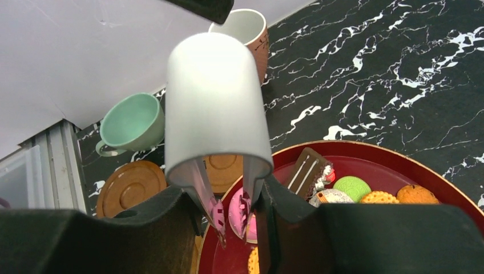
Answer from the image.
Input: Relative to the teal cup, tell me if the pink doughnut is right or left in the image.
Output: Right
Input: Hey, is the red tray at <387, 169> off to the left of your fingertips? Write 1 for yes and 0 for no.
Output: 0
Input: Need to move the gripper toward the biscuit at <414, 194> — which way sideways should it go?
Output: Right
